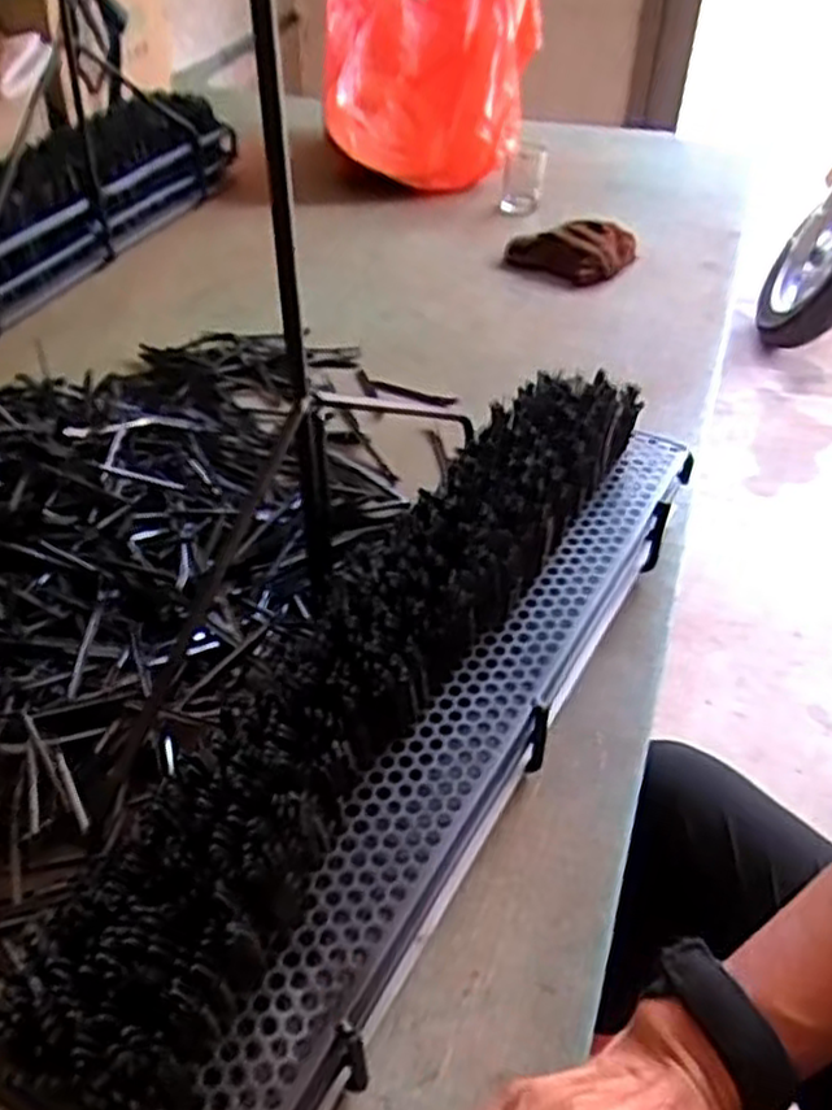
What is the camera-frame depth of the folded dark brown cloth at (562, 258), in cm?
108.1
